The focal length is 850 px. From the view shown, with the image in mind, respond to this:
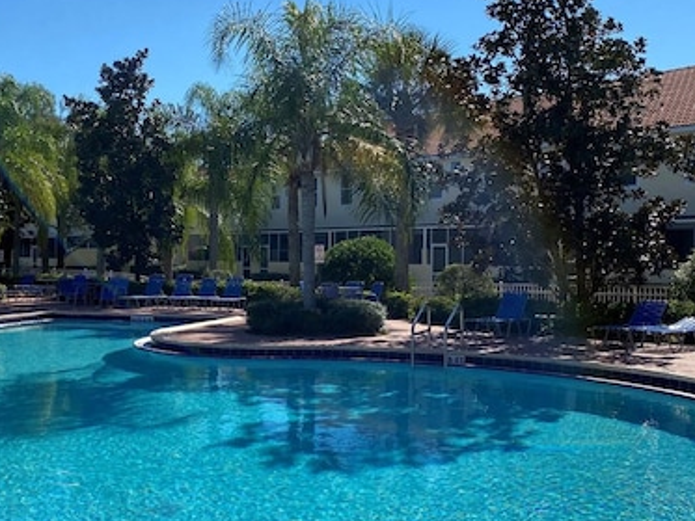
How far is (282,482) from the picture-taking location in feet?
28.1

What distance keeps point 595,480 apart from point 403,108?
1712 cm

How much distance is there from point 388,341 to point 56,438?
9207 mm

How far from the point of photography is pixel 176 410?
1211 cm

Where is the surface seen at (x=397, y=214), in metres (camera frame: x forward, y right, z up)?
(23.46, 1.35, 1.25)

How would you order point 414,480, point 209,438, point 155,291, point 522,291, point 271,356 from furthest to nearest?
1. point 155,291
2. point 522,291
3. point 271,356
4. point 209,438
5. point 414,480

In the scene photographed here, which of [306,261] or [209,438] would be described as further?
[306,261]

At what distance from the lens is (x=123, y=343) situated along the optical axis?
20419 millimetres

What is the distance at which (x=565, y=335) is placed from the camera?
1911 centimetres

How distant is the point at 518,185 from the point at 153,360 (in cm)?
870

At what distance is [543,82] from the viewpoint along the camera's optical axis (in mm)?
17673

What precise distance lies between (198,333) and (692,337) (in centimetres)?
1068

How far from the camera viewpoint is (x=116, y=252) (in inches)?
1189

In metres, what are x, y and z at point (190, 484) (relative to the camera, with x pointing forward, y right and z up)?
(8.43, -1.58, -2.27)

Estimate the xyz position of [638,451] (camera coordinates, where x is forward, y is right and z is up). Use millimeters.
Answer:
(10201, 3377, -2234)

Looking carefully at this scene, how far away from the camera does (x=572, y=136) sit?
17425 millimetres

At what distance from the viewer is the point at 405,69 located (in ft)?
78.1

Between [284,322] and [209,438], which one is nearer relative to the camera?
[209,438]

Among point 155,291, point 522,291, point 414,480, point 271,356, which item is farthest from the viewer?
point 155,291

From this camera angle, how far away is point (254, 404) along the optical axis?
41.5 ft

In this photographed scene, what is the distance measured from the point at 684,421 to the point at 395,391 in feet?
14.0

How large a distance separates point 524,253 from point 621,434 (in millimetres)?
8016

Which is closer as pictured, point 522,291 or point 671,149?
point 671,149
